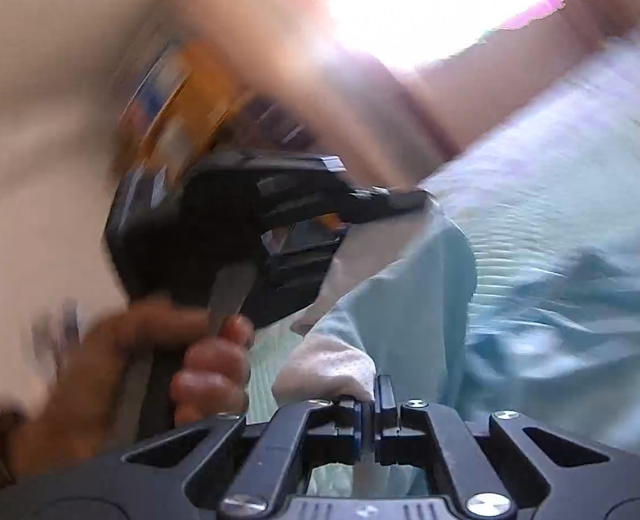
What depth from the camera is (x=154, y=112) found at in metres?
2.330

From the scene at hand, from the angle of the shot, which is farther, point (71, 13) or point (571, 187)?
point (71, 13)

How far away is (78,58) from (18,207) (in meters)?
1.059

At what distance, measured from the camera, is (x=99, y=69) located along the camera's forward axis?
2.514 meters

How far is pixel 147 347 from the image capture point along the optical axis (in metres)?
0.164

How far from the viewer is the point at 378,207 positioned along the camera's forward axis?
0.247 m

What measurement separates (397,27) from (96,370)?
270.7cm

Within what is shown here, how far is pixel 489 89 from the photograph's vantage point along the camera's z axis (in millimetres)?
1972

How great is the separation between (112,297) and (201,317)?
2297 mm

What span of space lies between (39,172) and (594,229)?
111.81 inches

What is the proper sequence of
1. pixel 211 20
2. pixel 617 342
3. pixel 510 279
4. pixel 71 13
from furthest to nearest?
pixel 211 20
pixel 71 13
pixel 510 279
pixel 617 342

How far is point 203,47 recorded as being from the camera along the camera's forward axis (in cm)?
234.3

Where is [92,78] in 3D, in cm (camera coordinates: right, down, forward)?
(-170.2, -133.7, 253.1)

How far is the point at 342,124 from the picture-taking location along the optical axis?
2237 mm

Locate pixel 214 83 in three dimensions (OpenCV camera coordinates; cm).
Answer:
(-63.0, -102.4, 223.0)

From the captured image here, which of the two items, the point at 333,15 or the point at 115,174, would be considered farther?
the point at 115,174

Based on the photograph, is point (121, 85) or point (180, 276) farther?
point (121, 85)

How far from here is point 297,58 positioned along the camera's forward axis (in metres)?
2.217

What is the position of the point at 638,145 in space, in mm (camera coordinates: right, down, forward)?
(421, -164, 425)

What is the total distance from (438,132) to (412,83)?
12.54 inches

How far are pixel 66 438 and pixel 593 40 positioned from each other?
239.7 centimetres

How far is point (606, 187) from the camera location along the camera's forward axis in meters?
0.412

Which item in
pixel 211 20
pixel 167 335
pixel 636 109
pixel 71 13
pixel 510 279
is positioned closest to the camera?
pixel 167 335
